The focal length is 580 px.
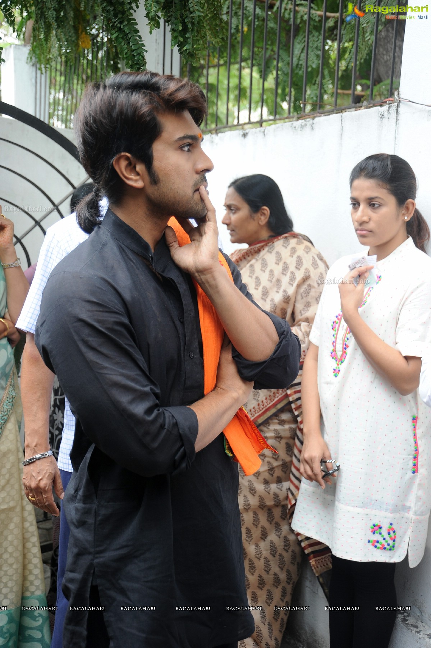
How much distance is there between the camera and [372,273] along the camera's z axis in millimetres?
2158

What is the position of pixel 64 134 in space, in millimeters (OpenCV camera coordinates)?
(-1300, -1626, 4949)

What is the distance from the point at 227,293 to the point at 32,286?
3.15ft

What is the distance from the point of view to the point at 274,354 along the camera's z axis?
142 cm

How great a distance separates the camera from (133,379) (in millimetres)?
1160

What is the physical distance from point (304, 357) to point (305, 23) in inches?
124

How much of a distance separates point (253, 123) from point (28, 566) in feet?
8.93

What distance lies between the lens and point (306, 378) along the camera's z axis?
94.4 inches

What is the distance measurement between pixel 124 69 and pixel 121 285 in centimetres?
325

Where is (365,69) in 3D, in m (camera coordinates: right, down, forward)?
(1.20, -2.04, 4.61)

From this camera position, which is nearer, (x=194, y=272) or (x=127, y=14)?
(x=194, y=272)

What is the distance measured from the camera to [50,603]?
2.92m

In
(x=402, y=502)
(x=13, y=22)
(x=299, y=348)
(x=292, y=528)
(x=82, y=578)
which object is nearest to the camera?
(x=82, y=578)

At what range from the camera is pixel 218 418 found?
1314mm

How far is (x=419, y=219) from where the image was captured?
7.36 feet

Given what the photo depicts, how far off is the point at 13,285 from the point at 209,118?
2402mm

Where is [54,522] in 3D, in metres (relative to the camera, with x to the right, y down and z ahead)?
(-0.77, 0.95, 2.76)

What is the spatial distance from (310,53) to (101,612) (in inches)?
147

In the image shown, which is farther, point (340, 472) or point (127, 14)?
point (127, 14)

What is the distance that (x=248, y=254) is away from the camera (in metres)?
2.96

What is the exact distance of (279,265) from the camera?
2742 millimetres

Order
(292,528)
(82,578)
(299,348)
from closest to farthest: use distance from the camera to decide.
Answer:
1. (82,578)
2. (299,348)
3. (292,528)

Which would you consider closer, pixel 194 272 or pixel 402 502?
pixel 194 272
